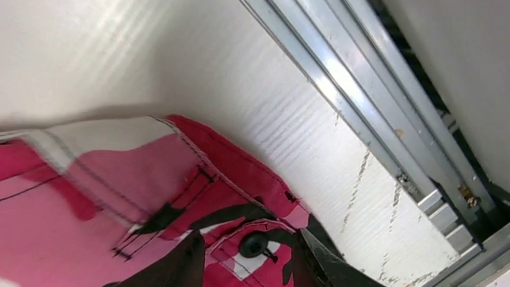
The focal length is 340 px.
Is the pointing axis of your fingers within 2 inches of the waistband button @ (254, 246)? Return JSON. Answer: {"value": true}
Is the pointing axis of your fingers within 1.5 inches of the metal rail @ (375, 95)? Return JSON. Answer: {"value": false}
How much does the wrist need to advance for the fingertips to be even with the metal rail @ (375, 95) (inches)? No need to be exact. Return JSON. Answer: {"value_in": 4}
